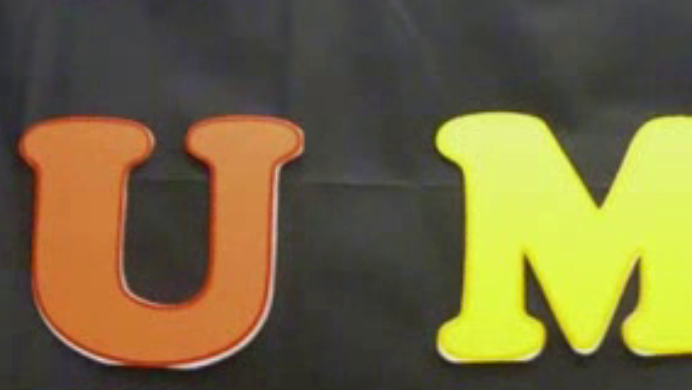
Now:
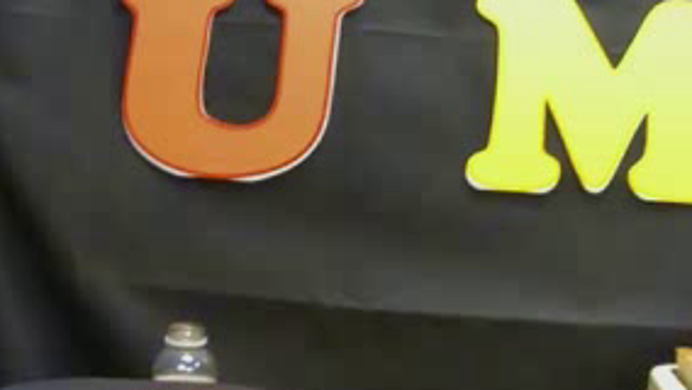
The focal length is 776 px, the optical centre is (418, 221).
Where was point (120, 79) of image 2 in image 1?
[28, 251]
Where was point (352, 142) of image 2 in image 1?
[301, 313]
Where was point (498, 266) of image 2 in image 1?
out of view
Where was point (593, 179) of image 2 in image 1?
[582, 338]
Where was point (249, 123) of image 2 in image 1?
[183, 300]
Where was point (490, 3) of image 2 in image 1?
[452, 140]
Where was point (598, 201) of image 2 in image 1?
[588, 361]
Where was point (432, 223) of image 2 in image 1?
out of view
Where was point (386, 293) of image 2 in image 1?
out of view
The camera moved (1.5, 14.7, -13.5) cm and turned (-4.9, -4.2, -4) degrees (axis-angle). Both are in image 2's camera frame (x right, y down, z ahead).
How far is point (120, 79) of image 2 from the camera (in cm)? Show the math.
Same point in image 1: (28, 251)
Lens distortion: too large to triangulate
Depth by eye ≈ 95.6 cm
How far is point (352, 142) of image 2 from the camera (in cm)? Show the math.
Same point in image 1: (301, 313)
Lens distortion: too large to triangulate
Depth by eye ≈ 95.6 cm
